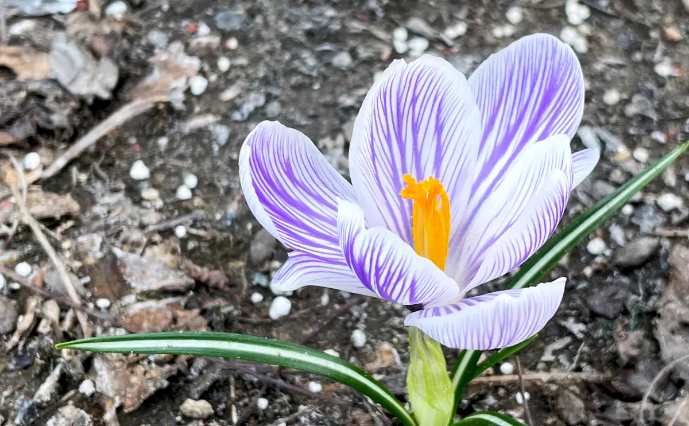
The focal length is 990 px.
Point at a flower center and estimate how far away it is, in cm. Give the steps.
Location: (429, 218)
Edge pixels: (421, 181), (441, 270)
Size in the image = √((441 - 421)² + (270 - 181)²) = 91 px
True size ≈ 1.8 cm
Depth = focal length · true size / size in the image = 990 · 1.8 / 91 = 19.6 cm
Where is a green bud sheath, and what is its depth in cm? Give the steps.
Location: (428, 381)
Edge pixels: (418, 329), (436, 425)
Size in the image = √((436 - 418)² + (425 - 329)²) = 98 px
True size ≈ 2.1 cm
Depth = focal length · true size / size in the image = 990 · 2.1 / 98 = 21.2 cm
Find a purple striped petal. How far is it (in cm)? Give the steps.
Location: (523, 105)
Edge pixels: (461, 228), (557, 39)
Size in the image = √((557 - 461)² + (228 - 39)²) = 212 px
True size ≈ 4.5 cm
Depth = focal length · true size / size in the image = 990 · 4.5 / 212 = 21.0 cm
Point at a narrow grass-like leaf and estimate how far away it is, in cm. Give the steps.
Location: (488, 419)
Edge pixels: (455, 422), (523, 423)
Size in the image = √((523 - 455)² + (423 - 422)²) = 68 px
True size ≈ 1.4 cm
Depth = focal length · true size / size in the image = 990 · 1.4 / 68 = 20.4 cm
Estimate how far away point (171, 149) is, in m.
0.299
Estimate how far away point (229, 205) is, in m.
0.288
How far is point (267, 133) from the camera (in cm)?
19.8
